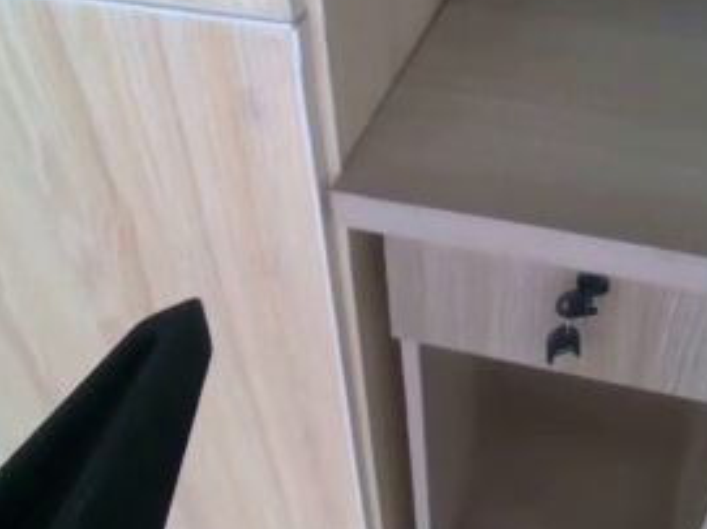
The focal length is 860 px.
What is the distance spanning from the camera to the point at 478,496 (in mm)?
933

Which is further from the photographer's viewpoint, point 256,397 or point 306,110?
point 256,397

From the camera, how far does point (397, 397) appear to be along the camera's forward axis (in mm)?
711

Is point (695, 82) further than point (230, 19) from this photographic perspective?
Yes

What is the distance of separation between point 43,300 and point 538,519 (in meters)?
0.556

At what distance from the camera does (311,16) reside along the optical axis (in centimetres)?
47.7

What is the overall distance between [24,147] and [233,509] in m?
0.396

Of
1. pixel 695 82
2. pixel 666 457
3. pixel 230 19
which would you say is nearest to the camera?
pixel 230 19

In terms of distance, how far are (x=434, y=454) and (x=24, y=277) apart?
0.358m

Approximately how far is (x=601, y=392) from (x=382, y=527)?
377 millimetres

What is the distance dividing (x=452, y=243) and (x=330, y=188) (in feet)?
0.268

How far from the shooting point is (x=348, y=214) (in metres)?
0.532

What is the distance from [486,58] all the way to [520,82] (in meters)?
0.037

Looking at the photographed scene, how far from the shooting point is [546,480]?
939mm

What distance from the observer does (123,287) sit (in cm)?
64.7

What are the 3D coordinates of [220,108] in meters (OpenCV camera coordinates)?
(-0.074, -0.088, 0.513)

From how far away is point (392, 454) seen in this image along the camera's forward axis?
0.739 meters

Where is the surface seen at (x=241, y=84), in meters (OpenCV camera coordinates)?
(-0.060, -0.099, 0.500)

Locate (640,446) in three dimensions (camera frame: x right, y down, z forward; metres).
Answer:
(0.339, 0.215, 0.958)

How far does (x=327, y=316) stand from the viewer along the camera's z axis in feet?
1.961

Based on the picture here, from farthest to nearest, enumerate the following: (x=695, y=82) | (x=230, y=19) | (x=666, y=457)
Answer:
(x=666, y=457) > (x=695, y=82) > (x=230, y=19)

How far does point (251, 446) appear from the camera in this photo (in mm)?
731
